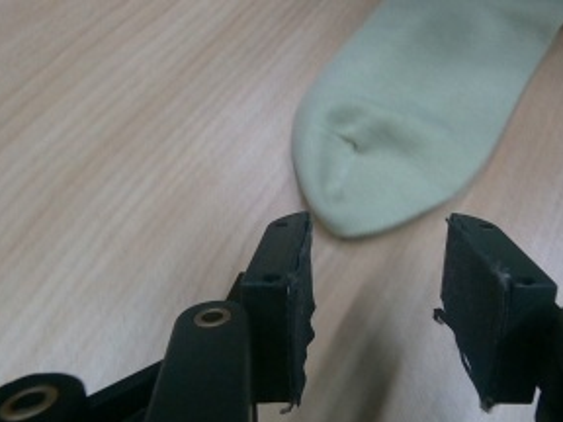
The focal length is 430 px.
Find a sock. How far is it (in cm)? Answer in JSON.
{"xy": [415, 118], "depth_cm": 15.9}
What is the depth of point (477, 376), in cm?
8.0
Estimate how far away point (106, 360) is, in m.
0.121
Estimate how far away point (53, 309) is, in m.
0.127
